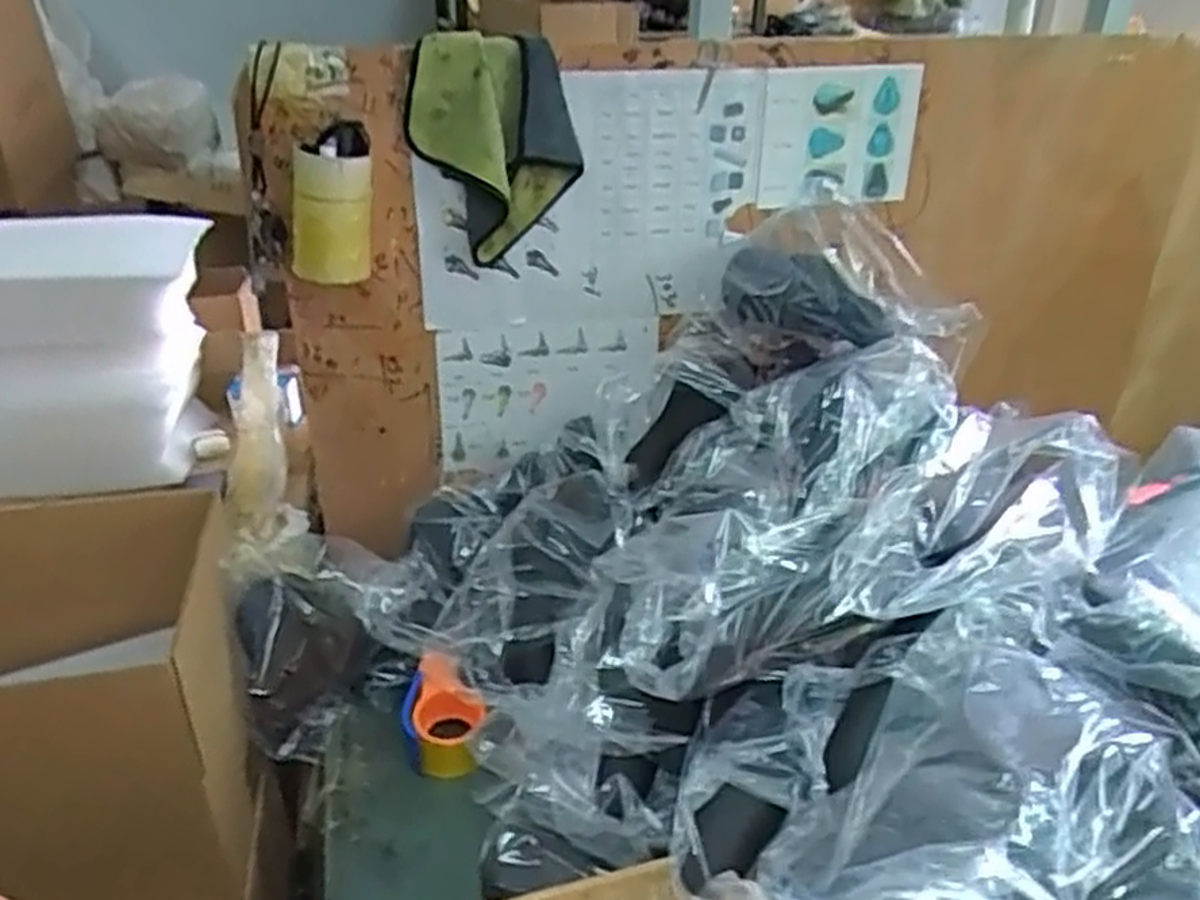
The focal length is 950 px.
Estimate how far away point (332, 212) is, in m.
0.999
